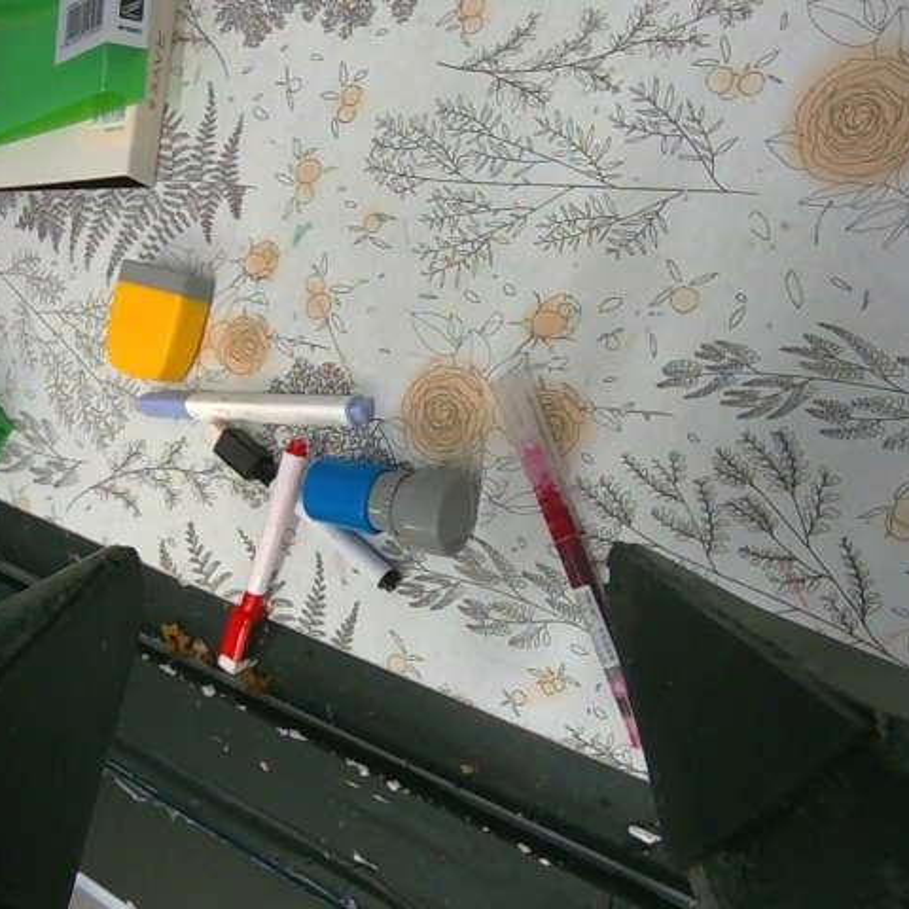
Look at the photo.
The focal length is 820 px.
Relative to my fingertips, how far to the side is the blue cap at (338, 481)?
left: 1.5cm
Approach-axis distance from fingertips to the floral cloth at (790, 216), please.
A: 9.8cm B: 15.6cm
B
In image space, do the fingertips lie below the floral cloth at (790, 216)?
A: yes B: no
A
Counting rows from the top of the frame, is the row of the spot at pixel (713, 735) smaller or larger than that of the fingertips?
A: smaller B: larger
B
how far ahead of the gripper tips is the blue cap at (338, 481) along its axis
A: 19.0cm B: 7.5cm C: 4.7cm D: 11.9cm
D
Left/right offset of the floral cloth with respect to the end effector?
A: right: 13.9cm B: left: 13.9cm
A
